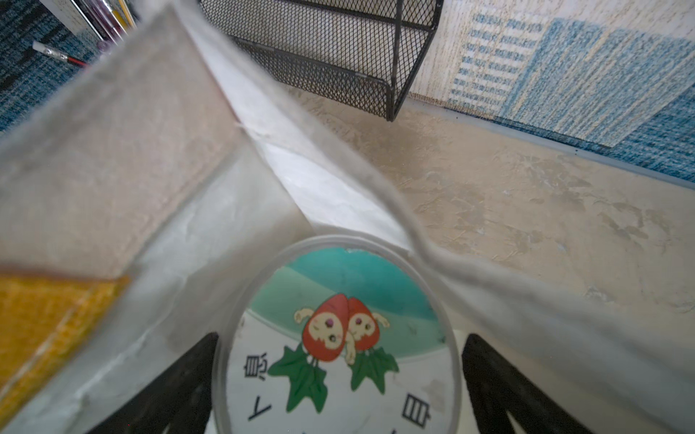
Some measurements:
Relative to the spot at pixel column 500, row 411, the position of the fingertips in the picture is higher.
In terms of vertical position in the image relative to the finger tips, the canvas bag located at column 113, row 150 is further up.
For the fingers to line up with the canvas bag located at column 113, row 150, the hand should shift 5.3 cm to the left.
